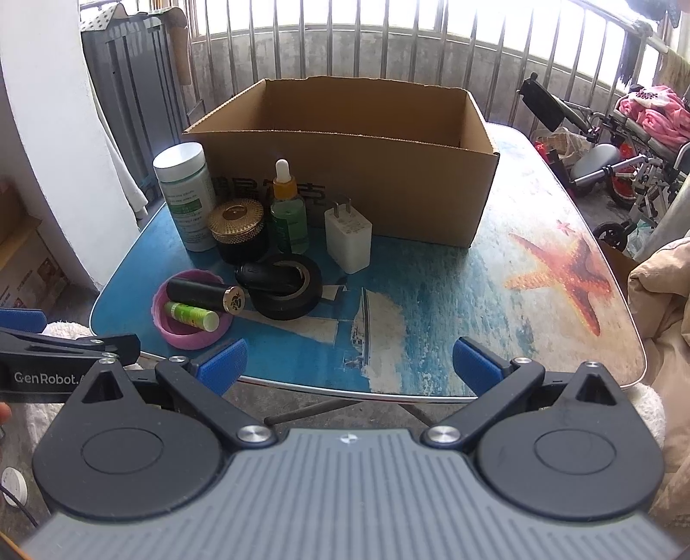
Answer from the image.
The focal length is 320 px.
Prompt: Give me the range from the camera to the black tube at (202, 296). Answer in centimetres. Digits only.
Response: 22.6

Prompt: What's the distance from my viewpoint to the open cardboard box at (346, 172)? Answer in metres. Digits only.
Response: 0.285

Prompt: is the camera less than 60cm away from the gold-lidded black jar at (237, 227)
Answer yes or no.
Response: Yes.

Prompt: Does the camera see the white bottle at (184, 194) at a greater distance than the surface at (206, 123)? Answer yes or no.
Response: No.

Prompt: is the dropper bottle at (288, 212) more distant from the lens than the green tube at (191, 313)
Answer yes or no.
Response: Yes.

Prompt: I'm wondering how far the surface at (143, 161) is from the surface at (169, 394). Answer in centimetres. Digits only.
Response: 130.8

